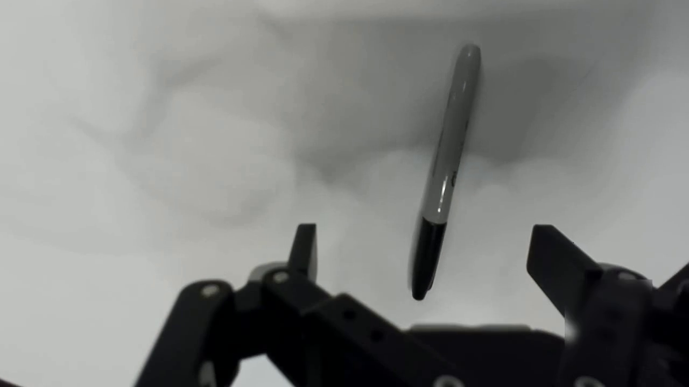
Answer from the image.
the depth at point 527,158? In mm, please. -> 206mm
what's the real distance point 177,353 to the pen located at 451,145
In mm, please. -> 157mm
